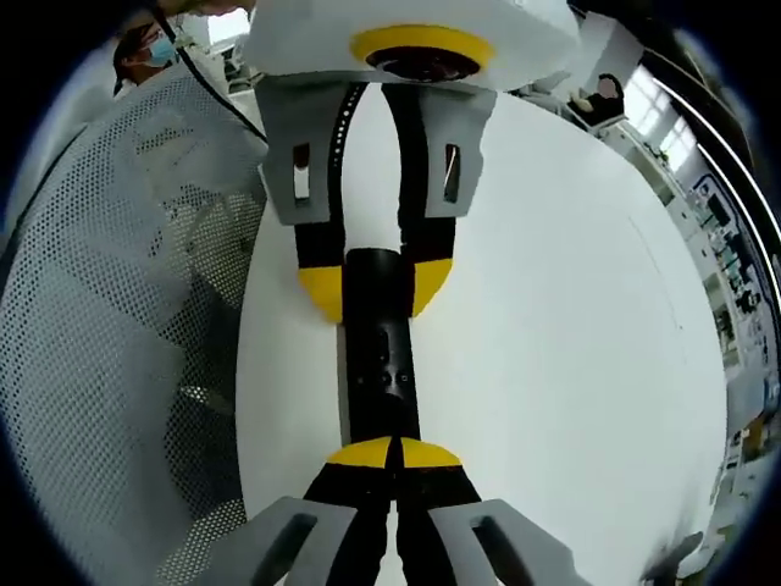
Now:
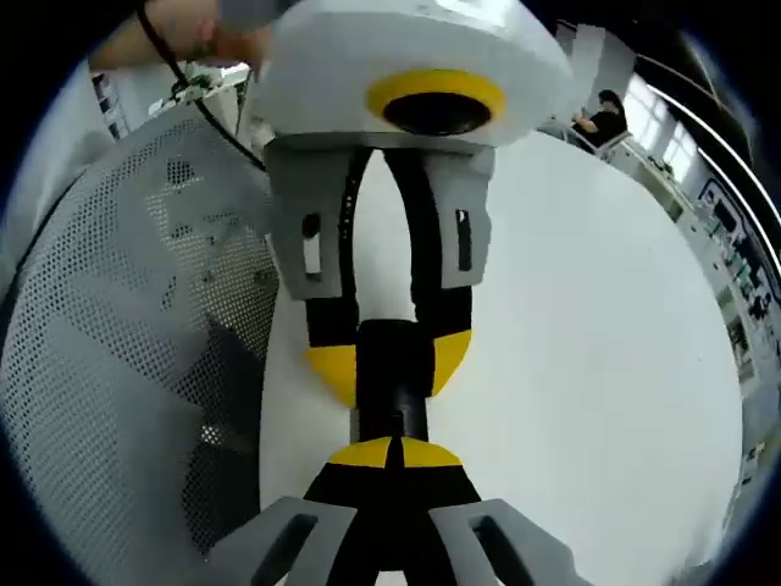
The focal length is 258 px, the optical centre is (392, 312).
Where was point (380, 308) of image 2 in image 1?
[365, 239]
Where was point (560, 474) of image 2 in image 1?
[542, 413]
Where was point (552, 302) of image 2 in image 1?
[532, 249]
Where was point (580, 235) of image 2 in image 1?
[564, 196]
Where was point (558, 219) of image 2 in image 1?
[543, 180]
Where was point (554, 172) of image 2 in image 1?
[543, 140]
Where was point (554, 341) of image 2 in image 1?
[534, 283]
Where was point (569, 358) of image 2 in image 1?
[548, 301]
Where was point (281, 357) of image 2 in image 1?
[269, 283]
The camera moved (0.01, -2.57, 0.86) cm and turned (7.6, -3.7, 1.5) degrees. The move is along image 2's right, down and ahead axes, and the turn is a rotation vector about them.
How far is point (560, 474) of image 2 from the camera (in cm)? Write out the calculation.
Match in image 1: (542, 413)
Lens distortion: too large to triangulate
Depth by eye ≈ 12.8 cm
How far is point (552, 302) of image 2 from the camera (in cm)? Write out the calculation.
Match in image 1: (532, 249)
Lens distortion: too large to triangulate
Depth by eye ≈ 20.0 cm
